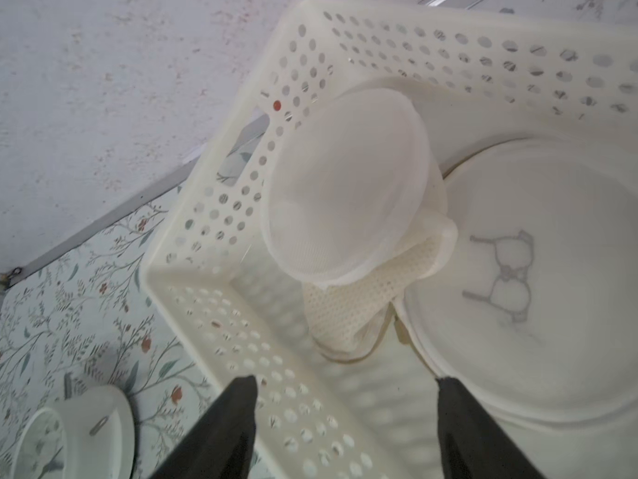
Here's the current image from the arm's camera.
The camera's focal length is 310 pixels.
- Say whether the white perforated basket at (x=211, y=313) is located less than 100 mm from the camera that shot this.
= no
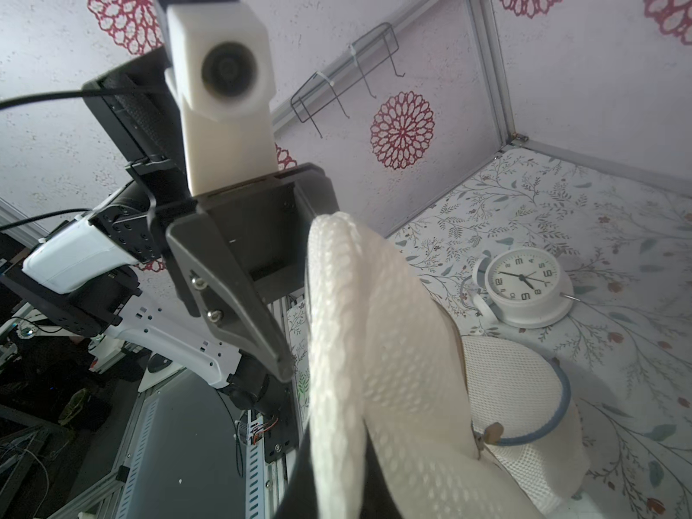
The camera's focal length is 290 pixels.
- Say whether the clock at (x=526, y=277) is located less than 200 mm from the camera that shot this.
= no
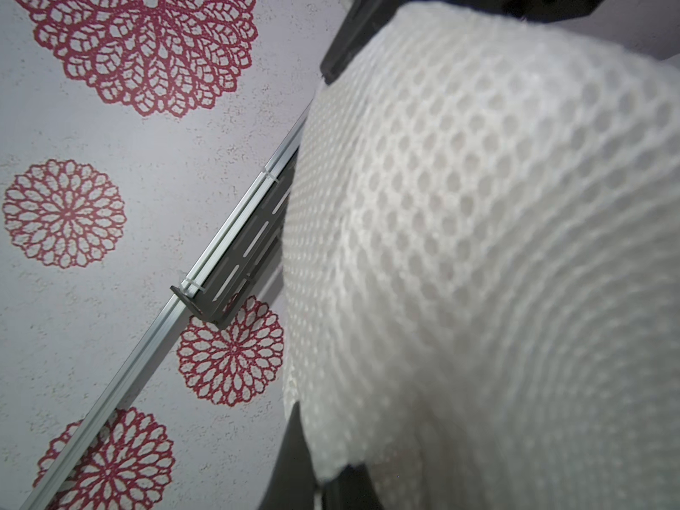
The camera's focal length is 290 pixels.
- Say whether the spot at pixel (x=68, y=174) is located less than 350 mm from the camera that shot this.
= no
